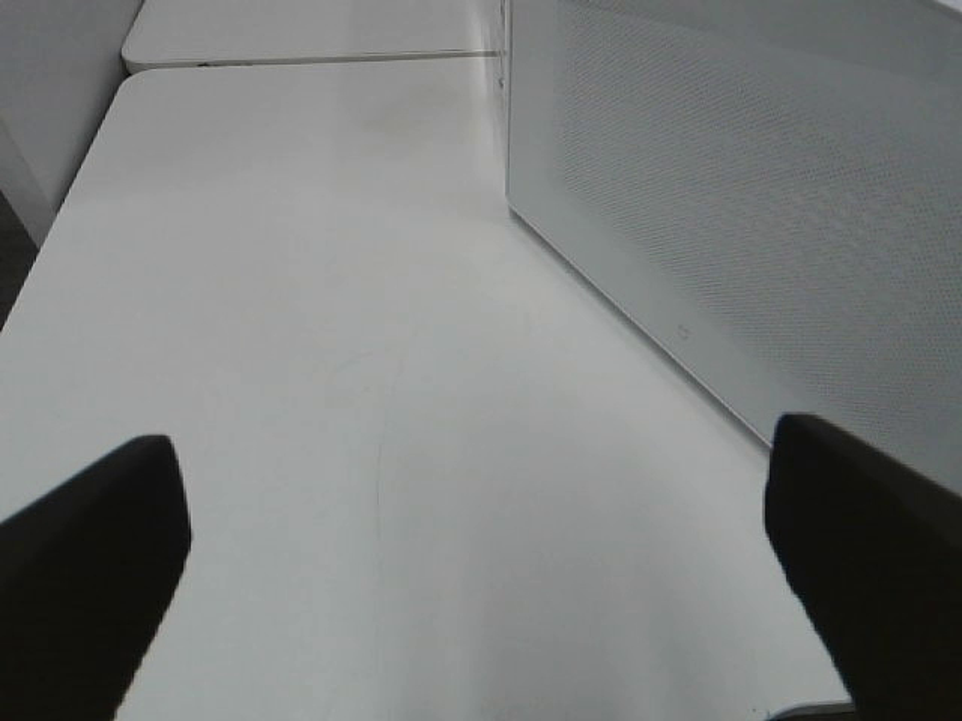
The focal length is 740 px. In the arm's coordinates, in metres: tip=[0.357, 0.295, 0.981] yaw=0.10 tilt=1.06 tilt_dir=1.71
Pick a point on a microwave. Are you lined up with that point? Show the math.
Microwave: at (743, 164)
Going straight down, the gripper lands: below the image
Offset right in the image ~ 0.116 m
Offset up in the image ~ 0.219 m
Image right, in the arm's axes = (cos(yaw), sin(yaw)) = (cos(0.10), sin(0.10)) = (0.995, 0.100)
Image up, in the arm's axes = (-sin(yaw), cos(yaw)) = (-0.100, 0.995)
Move = offset right * image right + offset up * image up = 0.116 * (0.995, 0.100) + 0.219 * (-0.100, 0.995) = (0.094, 0.230) m
Target = tip + move = (0.357, 0.295) + (0.094, 0.230) = (0.451, 0.525) m
Distance to move = sqrt(0.094**2 + 0.230**2) = 0.248 m
Lined up (within 0.02 m)? 0.248 >= 0.02, so no
